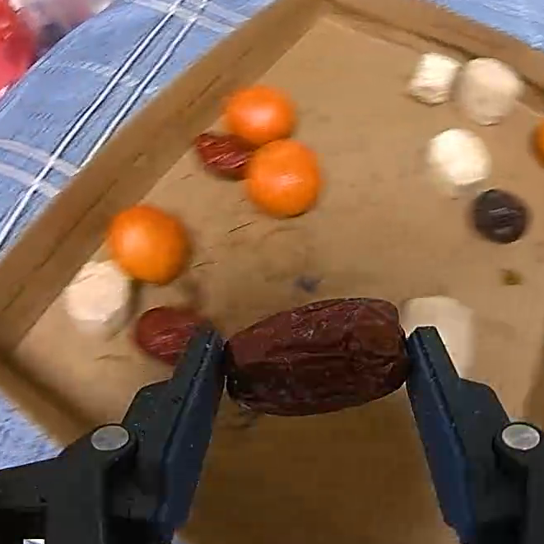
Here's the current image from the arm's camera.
Suppose someone at the camera is told the dark round fruit seen at (498, 211) is leftward of the orange seen at (283, 182). Were they told the truth?
=> no
Which direction word would mislead someone about where the orange seen at (283, 182) is relative to the dark round fruit seen at (498, 211), left or right?
=> right
